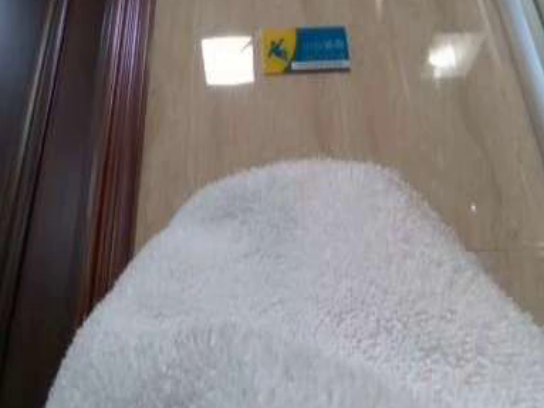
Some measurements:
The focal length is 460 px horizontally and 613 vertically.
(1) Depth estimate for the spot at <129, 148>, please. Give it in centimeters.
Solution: 52.8
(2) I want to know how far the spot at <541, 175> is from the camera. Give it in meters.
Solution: 0.536
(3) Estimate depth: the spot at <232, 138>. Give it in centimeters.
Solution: 55.7
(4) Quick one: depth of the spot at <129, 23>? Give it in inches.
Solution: 24.0
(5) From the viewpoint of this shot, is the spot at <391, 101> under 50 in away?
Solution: yes
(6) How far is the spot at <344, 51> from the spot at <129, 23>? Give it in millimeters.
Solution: 290
